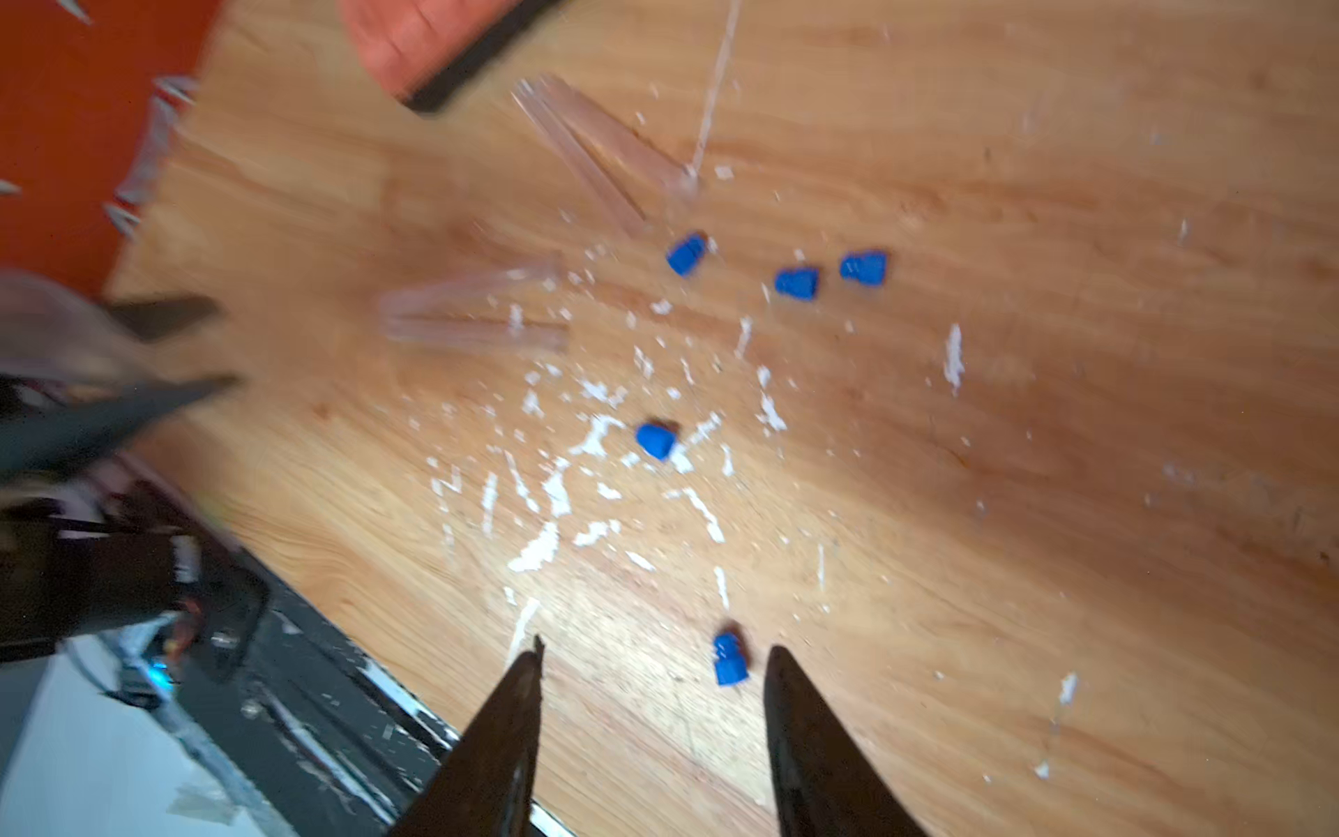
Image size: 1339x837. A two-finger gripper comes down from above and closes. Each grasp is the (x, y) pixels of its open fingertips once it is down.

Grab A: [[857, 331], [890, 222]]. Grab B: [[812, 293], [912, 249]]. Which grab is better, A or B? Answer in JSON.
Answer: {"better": "A", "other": "blocked"}

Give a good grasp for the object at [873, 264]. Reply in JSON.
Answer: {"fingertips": [[849, 306], [875, 239]]}

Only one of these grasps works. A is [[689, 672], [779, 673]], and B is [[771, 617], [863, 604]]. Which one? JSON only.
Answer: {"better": "A", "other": "misses"}

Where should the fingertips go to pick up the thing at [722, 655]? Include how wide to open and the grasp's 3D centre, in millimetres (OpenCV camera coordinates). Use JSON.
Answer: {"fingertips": [[718, 581], [743, 734]], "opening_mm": 68, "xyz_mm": [38, 118, 239]}

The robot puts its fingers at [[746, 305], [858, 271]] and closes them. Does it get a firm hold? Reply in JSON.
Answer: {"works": false, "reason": "blocked"}

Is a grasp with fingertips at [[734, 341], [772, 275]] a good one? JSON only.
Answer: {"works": false, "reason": "slips"}

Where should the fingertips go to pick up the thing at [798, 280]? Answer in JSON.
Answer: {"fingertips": [[780, 324], [815, 251]]}

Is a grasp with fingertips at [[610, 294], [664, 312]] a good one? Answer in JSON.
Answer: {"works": false, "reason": "misses"}

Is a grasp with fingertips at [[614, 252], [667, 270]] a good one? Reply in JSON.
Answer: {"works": false, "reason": "finger_hits_object"}

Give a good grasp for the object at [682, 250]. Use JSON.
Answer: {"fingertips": [[661, 247], [714, 271]]}

